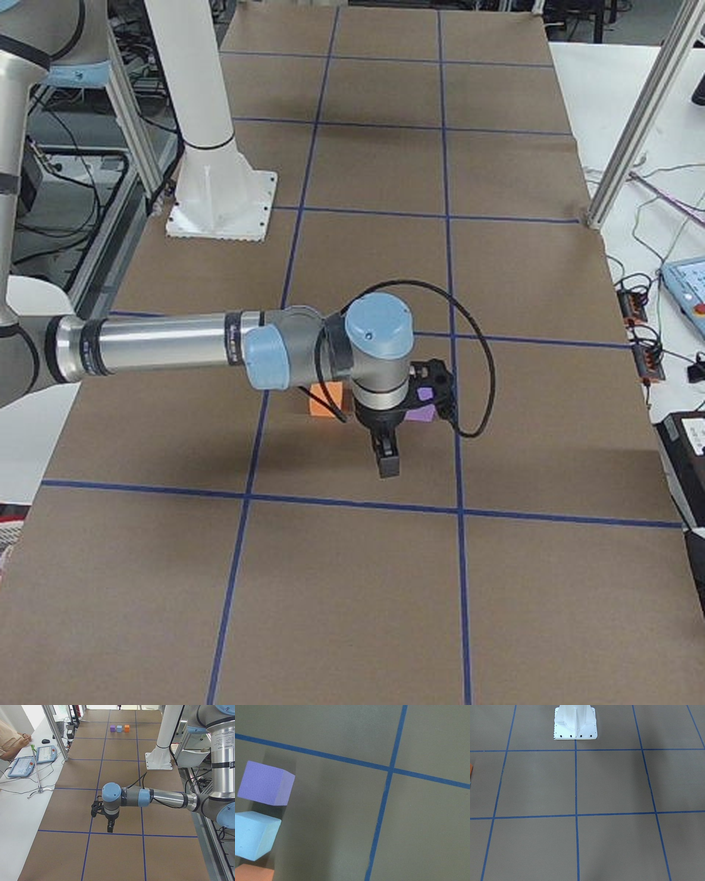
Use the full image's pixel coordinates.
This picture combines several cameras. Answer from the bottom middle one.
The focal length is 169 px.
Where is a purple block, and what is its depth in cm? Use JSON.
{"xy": [266, 783], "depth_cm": 27.1}
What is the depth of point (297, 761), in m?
0.335
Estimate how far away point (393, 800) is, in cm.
33.9
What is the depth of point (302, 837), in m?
0.328
